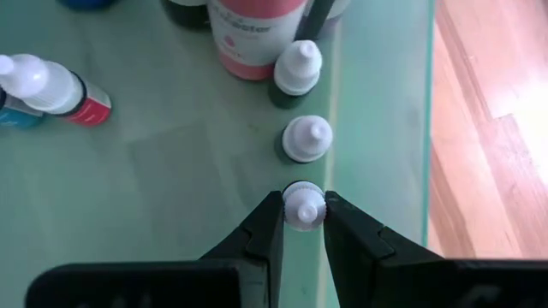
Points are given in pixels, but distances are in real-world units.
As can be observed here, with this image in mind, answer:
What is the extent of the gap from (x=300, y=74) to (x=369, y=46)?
0.229 ft

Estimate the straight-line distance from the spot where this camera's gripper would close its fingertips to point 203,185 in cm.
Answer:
5.5

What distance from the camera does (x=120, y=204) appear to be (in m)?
0.131

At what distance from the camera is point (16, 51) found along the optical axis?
0.424 feet

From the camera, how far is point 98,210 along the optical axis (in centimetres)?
12.9

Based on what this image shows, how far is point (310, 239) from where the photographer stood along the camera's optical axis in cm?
14.2

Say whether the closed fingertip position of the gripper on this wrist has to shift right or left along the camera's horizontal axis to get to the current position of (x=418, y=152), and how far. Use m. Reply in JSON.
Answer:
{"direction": "right", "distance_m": 0.067}

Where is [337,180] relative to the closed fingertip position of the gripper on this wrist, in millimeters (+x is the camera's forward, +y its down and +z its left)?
(37, -5, -21)

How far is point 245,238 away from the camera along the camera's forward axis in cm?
6.9

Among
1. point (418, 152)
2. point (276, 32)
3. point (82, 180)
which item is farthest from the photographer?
point (418, 152)

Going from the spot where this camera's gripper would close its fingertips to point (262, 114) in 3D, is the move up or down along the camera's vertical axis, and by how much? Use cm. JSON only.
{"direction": "up", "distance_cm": 4.0}

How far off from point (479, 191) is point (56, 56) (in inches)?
9.15

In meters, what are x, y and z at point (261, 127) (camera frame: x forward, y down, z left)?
(0.143, -0.014, 0.008)

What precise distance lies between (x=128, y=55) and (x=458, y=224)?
197 mm

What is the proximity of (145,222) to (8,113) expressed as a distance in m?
0.068

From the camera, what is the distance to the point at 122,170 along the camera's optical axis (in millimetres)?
132

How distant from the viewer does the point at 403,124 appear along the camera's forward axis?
153 millimetres

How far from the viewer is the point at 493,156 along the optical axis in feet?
0.526

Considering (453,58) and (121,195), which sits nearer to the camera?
(121,195)

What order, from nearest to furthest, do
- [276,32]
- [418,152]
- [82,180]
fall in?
[276,32]
[82,180]
[418,152]

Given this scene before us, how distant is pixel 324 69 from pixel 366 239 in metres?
0.103

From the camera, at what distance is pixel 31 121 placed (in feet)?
0.399

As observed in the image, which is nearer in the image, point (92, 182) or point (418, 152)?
point (92, 182)

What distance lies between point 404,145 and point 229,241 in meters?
0.121

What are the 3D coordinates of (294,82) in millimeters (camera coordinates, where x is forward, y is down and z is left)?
(108, -28, -6)

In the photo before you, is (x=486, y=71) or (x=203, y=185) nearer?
(x=203, y=185)

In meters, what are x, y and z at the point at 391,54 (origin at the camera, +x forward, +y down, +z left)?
(0.154, -0.056, -0.063)
